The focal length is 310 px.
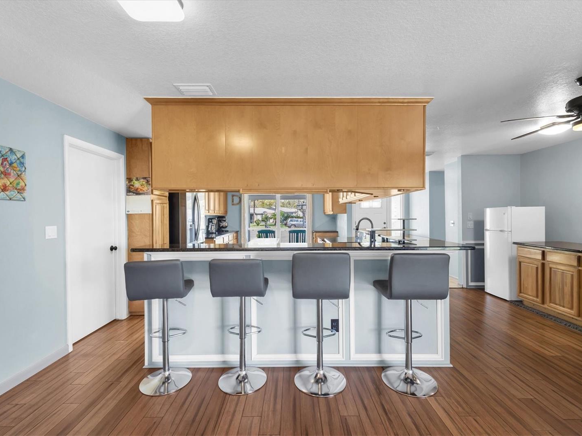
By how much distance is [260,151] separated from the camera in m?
2.82

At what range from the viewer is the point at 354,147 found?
2.81 metres

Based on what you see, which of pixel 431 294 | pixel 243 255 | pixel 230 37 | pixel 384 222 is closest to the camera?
pixel 230 37

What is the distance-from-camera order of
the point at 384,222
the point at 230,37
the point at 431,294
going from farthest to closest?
the point at 384,222 → the point at 431,294 → the point at 230,37

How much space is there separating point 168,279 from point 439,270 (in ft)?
6.54

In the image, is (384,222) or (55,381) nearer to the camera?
(55,381)

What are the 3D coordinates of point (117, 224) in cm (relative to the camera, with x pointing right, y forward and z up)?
(-220, 391, -8)

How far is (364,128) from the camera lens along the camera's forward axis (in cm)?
280

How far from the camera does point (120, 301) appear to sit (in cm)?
399

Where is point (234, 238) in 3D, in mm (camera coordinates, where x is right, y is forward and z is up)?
(-1381, 7513, -492)

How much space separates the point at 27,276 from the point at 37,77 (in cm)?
159

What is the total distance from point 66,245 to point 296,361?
2477 mm

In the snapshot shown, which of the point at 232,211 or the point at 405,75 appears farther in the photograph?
the point at 232,211

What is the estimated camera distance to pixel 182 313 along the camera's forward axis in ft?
9.05

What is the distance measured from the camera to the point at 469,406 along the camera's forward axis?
2.10m

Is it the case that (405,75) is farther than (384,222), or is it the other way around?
(384,222)

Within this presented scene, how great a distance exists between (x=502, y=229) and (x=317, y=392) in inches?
156

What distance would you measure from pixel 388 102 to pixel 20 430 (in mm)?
3614

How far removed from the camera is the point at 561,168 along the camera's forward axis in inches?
175

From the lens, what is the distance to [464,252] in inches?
207

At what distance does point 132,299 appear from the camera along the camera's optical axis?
2289mm

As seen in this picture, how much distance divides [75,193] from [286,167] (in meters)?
2.30

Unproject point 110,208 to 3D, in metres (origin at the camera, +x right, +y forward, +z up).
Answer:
(-2.25, 3.85, 0.12)
